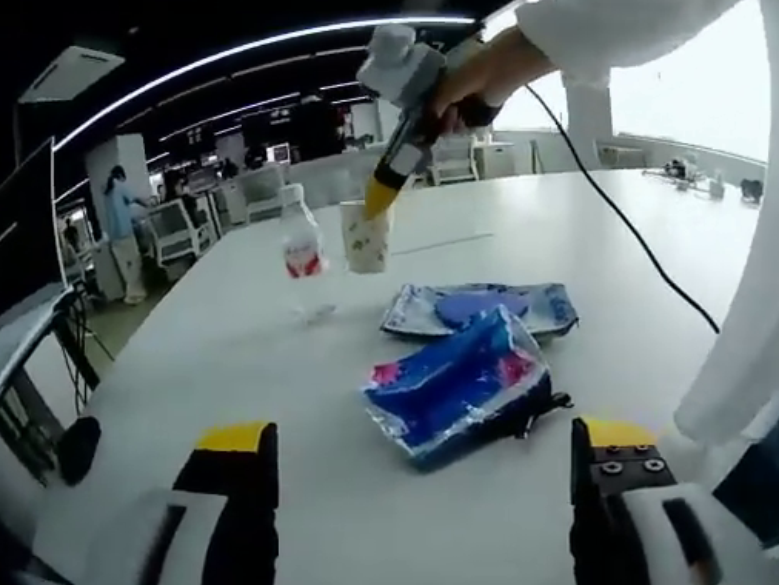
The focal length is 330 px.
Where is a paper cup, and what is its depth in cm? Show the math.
Position in the image: (364, 237)
Edges: (344, 237), (388, 237)
Size in the image = 388 − 344 = 44 px
Physical size ≈ 5.2 cm
Depth = focal length × physical size / size in the image = 330 × 5.2 / 44 = 39.0 cm
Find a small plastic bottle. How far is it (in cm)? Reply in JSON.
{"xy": [307, 262], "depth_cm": 38.2}
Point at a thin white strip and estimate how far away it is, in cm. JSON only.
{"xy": [344, 26], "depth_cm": 312.3}
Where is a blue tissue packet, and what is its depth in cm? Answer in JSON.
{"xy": [433, 399], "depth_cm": 23.7}
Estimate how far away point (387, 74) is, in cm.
25.3
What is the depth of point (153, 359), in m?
0.35
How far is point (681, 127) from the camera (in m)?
1.64
